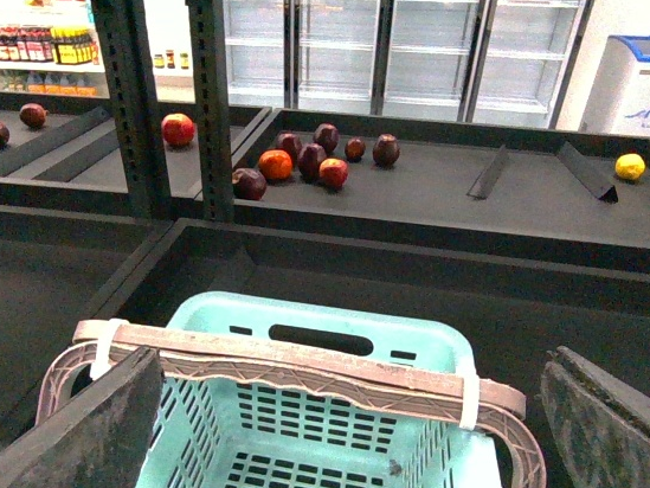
(1) From the camera's point of view, is pixel (635, 149) or the large light aqua plastic basket at (426, 338) farther away?
A. pixel (635, 149)
B. the large light aqua plastic basket at (426, 338)
Solution: A
(2) I'm wondering how far pixel (623, 389) is from the large light aqua plastic basket at (426, 338).
A. 7.6 in
B. 30.7 in
C. 3.8 in
D. 15.2 in
Solution: D
(3) Please compute the straight-line distance between pixel (635, 149) and pixel (616, 198).
A. 7.5 in
B. 25.4 in
C. 13.8 in
D. 46.8 in
Solution: C
